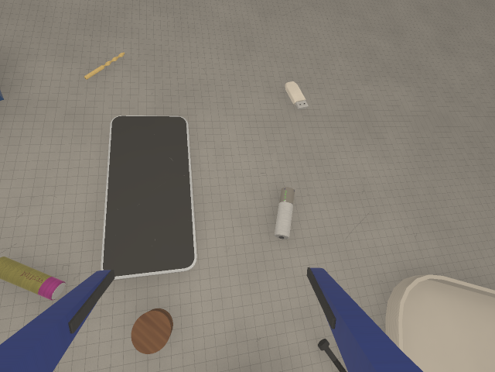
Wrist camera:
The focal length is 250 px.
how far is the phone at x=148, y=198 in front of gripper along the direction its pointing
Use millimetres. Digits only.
126
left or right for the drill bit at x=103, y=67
left
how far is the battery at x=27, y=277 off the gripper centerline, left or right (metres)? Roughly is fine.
0.14 left
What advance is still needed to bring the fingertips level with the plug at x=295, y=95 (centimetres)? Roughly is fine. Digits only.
23
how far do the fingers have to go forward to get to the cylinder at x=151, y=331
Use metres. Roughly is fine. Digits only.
0.05
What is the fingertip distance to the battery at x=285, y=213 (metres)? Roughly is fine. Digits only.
0.15
